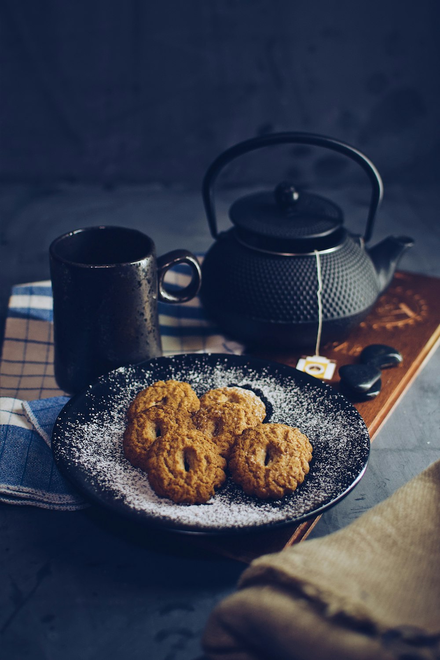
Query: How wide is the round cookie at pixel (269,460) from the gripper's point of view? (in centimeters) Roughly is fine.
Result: 5 centimeters
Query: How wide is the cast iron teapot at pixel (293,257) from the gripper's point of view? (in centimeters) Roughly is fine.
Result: 17 centimeters
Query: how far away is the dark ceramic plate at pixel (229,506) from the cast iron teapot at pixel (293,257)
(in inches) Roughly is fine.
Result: 9 inches
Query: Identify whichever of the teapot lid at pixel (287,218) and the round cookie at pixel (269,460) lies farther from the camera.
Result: the teapot lid
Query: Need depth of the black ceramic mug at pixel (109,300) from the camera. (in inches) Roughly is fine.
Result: 25 inches
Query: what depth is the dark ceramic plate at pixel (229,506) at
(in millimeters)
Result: 560 millimeters
